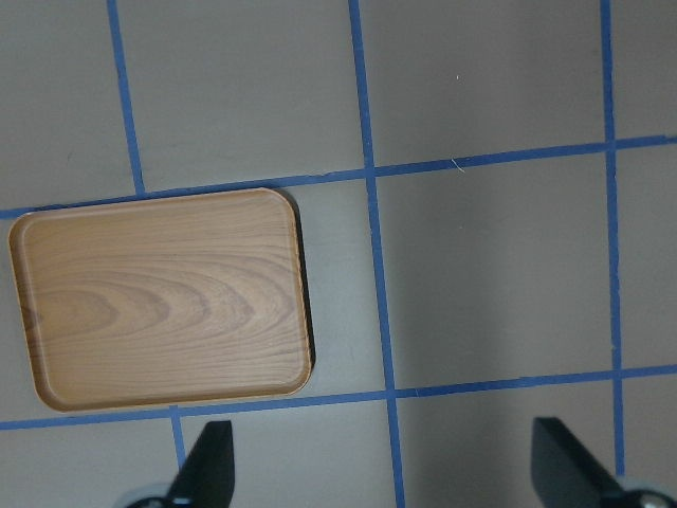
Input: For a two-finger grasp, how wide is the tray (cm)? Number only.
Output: 22.5
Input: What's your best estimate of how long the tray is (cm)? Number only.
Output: 31.8
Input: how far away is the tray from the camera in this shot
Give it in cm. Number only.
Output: 53.2
